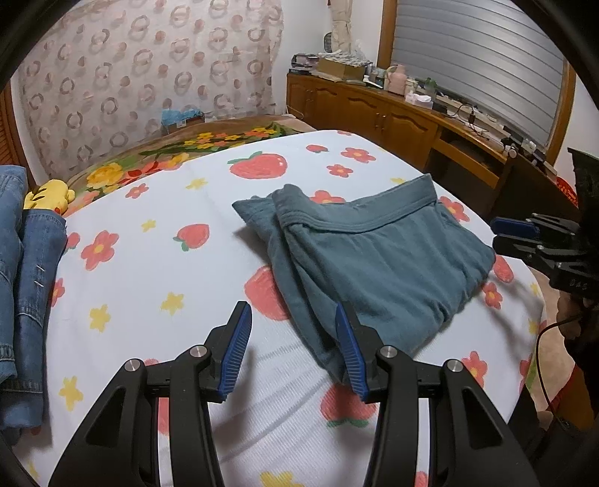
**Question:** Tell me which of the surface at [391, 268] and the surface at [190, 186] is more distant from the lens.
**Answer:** The surface at [190, 186]

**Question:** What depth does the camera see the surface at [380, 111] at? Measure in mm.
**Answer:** 1145 millimetres

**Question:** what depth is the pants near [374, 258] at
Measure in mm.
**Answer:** 158 millimetres

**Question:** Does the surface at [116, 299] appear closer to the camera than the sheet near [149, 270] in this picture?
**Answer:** Yep

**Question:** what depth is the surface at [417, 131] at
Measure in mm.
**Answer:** 1009 millimetres

